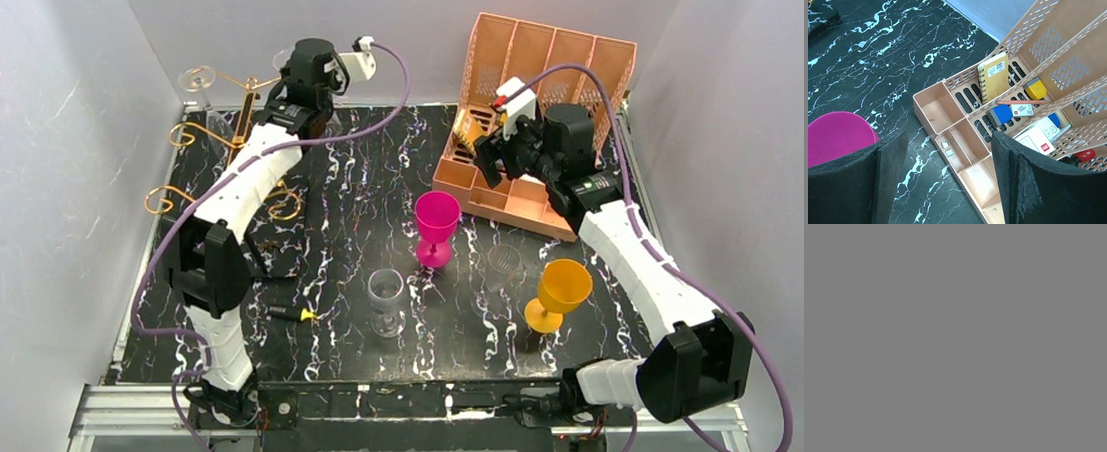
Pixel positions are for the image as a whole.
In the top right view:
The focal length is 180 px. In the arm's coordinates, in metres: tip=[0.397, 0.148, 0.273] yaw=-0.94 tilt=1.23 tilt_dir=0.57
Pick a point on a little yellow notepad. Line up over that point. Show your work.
Little yellow notepad: pixel (994, 77)
Spot straight below the gripper: (930, 162)
Offset right in the picture ≈ 0.129 m
Offset up in the picture ≈ 0.177 m
Picture right, in the arm's axes = (cos(yaw), sin(yaw)) = (cos(-0.94), sin(-0.94)) = (0.590, -0.808)
Picture up, in the arm's axes = (-sin(yaw), cos(yaw)) = (0.808, 0.590)
Move = offset right × picture right + offset up × picture up = 0.129 × (0.590, -0.808) + 0.177 × (0.808, 0.590) = (0.219, 0.000) m
New position = tip + move = (0.397, 0.148) + (0.219, 0.000) = (0.616, 0.148) m
Distance to move = √(0.219² + 0.000²) = 0.219 m
Lined up before the move (within 0.02 m)? 0.219 ≥ 0.02, so no
